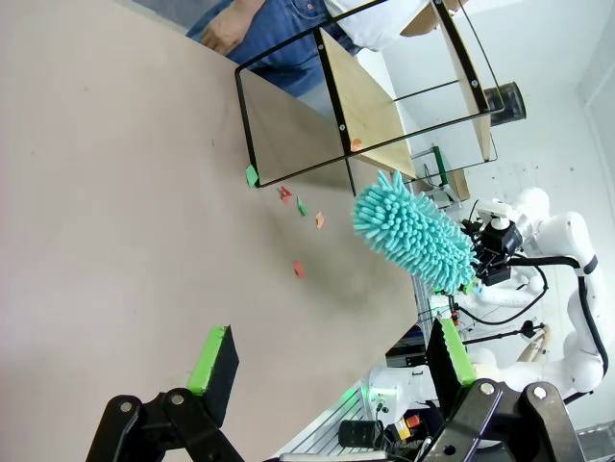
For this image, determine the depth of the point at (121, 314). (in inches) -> 11.3 inches from the camera.
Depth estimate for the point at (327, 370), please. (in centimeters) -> It's roughly 57.7 centimeters from the lens.
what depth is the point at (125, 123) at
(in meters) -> Roughly 0.329 meters.
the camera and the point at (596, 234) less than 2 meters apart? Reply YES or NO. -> NO
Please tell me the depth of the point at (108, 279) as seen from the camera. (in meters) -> 0.283 meters from the camera.
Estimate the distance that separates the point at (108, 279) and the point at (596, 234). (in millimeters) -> Around 3846 millimeters.
